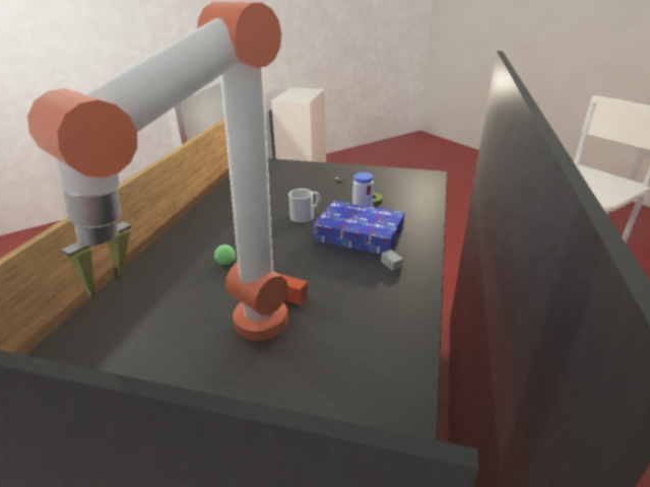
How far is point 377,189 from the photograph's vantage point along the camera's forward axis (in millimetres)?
1583

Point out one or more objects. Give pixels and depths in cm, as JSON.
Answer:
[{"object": "jar", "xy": [363, 189], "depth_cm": 133.7}, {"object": "block", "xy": [392, 260], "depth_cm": 113.7}, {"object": "mug", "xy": [302, 206], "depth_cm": 134.9}, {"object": "ball", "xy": [224, 255], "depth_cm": 114.7}]

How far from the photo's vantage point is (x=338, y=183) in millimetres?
1636

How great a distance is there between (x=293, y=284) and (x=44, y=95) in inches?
24.57

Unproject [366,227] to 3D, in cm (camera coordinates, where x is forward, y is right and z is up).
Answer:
(122.8, 11.7, 4.4)

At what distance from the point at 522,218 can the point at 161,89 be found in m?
0.626

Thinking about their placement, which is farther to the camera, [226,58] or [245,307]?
[245,307]

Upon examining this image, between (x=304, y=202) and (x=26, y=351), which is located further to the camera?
(x=304, y=202)

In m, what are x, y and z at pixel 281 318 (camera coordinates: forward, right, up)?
(0.940, -0.094, -0.162)

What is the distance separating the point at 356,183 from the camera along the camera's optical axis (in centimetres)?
134.0

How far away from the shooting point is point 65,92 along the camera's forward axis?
52.7cm

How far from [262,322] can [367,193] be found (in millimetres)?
591

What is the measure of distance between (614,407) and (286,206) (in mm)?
1209

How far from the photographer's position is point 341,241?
1243 mm

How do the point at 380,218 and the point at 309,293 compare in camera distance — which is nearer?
the point at 309,293

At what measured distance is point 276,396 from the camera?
0.806 m

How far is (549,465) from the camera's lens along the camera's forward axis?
491mm

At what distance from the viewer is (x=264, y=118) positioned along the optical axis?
0.747 meters
